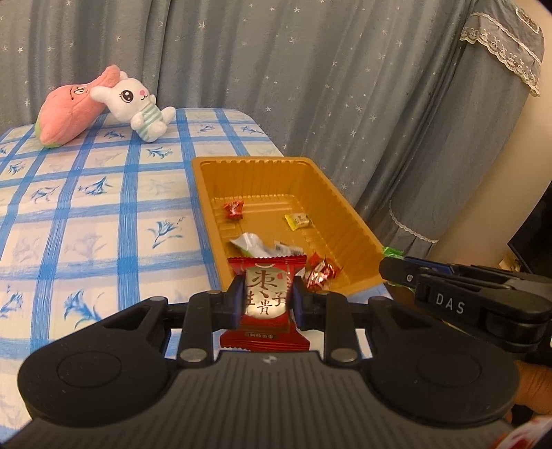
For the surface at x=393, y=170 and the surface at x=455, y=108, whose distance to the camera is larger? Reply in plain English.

Of the surface at x=393, y=170 and the surface at x=455, y=108, the one with the larger depth is the surface at x=393, y=170.

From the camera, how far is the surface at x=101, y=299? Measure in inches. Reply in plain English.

Relative to the camera, the surface at x=101, y=299 sits at a depth of 9.5in.

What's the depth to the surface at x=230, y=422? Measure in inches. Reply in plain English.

Seen from the camera, the surface at x=230, y=422 lies at a depth of 1.5in.

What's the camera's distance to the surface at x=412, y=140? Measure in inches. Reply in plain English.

Looking through the camera, the surface at x=412, y=140 is about 45.5in away.

